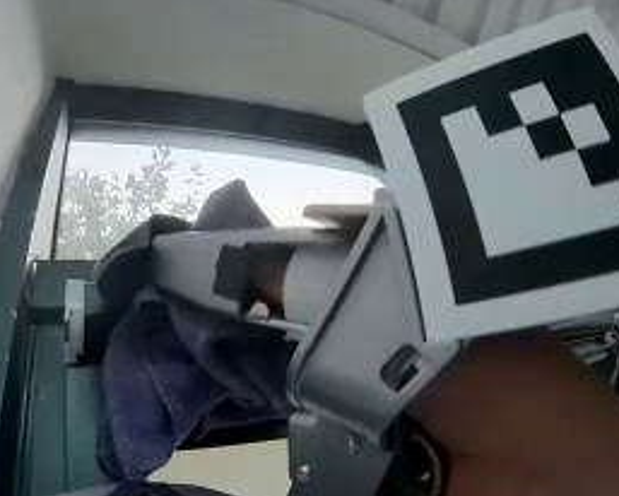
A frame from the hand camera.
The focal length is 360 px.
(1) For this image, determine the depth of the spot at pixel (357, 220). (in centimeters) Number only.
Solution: 10.6
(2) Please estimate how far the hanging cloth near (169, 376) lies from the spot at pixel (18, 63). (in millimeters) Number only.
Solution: 411
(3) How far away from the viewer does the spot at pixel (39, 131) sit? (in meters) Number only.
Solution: 0.415
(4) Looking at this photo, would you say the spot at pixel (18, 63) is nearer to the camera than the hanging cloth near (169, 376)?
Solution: no
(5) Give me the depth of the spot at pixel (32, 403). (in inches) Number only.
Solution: 5.5
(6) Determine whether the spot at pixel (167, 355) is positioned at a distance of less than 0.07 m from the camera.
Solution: no
